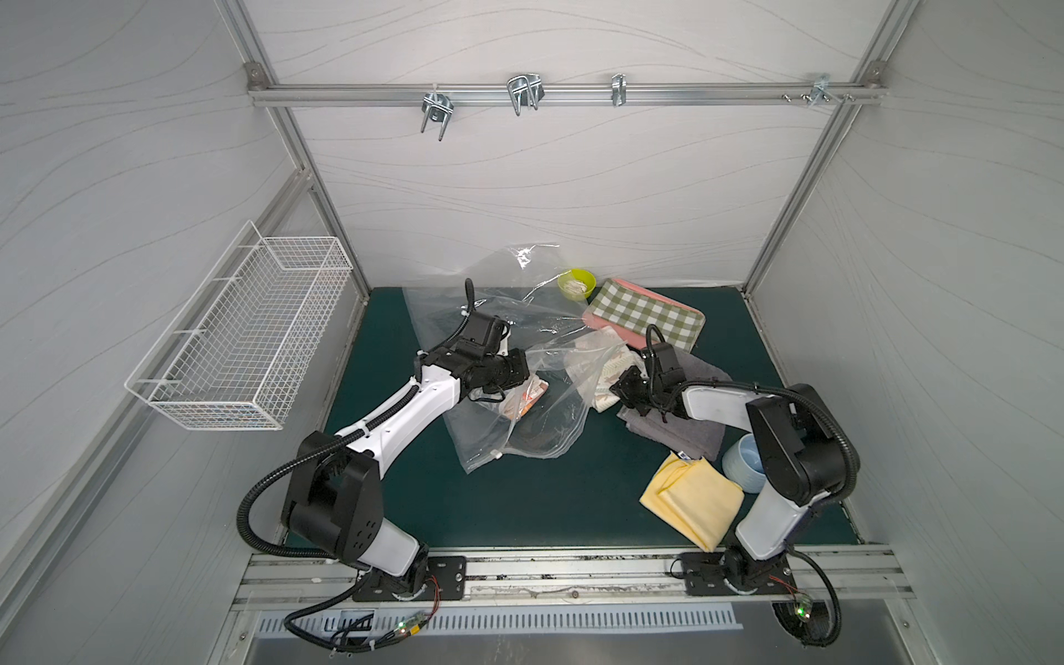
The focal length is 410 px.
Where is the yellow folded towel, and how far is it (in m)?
(696, 497), 0.840 m
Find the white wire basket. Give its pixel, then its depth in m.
(239, 355), 0.697 m
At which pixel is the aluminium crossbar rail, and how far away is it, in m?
(261, 95), 0.784 m
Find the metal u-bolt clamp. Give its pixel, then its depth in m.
(436, 106), 0.802 m
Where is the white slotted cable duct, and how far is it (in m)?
(394, 621), 0.715 m
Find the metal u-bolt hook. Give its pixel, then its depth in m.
(523, 90), 0.787 m
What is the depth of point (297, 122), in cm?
88.6
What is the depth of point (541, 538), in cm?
80.3
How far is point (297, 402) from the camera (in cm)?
63.8
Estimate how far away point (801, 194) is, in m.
1.004
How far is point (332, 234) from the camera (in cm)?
107.6
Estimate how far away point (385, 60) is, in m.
0.798
